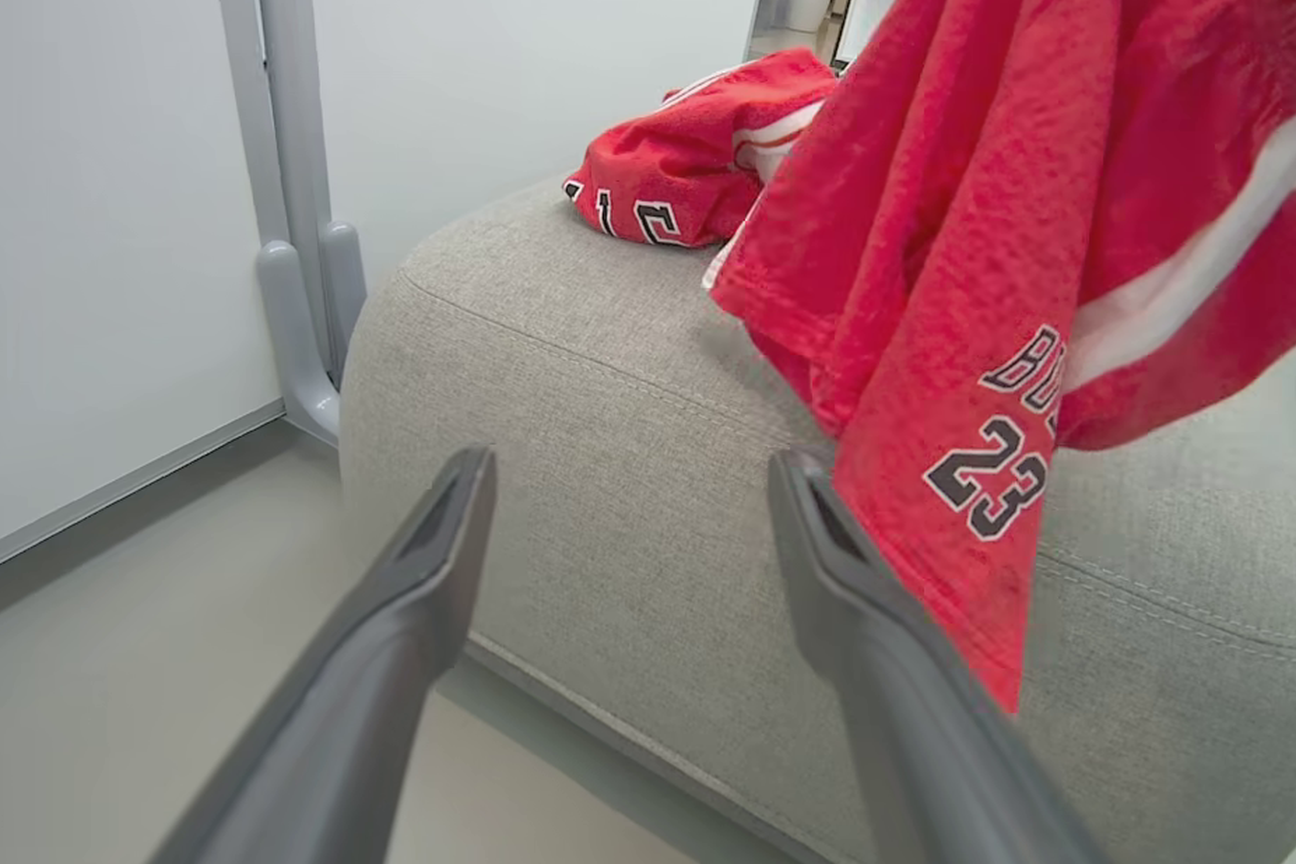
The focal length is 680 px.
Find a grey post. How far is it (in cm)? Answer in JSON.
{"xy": [304, 232], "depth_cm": 63.7}
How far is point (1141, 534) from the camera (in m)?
0.277
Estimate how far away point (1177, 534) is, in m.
0.276
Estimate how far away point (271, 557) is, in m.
0.648
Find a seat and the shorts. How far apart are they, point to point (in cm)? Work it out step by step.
Seat: at (613, 415), depth ~ 34.5 cm
Shorts: at (1031, 232), depth ~ 20.5 cm
Offset in the image plane ~ 13.5 cm
Depth offset = 34.5 - 20.5 = 14.0 cm
Total distance = sqrt(offset in the image plane**2 + depth offset**2) = sqrt(13.5**2 + 14.0**2) = 19.4 cm
